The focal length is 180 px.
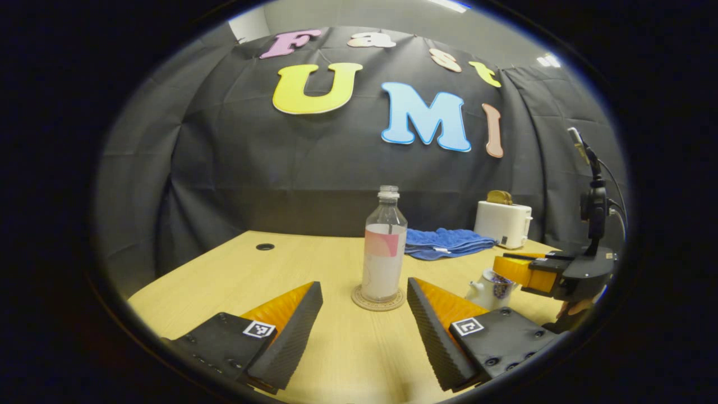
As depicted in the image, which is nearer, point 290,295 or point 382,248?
point 290,295

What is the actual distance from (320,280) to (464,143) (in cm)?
71.9

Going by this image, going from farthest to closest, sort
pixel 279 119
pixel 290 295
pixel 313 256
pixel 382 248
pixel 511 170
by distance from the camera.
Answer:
pixel 511 170
pixel 279 119
pixel 313 256
pixel 382 248
pixel 290 295

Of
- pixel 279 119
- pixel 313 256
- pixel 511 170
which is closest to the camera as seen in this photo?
pixel 313 256

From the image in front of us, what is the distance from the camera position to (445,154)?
1.948 ft

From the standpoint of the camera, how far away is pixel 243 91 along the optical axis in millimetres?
491

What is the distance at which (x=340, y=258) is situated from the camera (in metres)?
0.440

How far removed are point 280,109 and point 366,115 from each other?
0.315 meters

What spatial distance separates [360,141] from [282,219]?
1.332 feet

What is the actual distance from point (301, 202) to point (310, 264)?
26.1 centimetres

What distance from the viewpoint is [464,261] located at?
41.7 centimetres

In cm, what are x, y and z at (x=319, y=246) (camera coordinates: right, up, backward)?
(-12.5, -14.3, -52.7)

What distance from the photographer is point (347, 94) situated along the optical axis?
0.536 meters

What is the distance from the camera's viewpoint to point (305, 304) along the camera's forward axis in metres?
0.101

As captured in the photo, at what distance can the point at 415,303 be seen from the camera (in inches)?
4.30

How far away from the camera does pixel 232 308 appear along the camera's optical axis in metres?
0.182

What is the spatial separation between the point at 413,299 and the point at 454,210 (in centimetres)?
60.7

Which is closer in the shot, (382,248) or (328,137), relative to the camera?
(382,248)

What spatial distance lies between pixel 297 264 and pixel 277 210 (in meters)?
0.271

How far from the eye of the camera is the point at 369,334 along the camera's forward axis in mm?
179

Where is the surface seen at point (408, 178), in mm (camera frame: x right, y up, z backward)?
(166, 102, -593)

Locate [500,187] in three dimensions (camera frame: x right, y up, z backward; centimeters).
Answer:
(64.8, 9.1, -63.8)
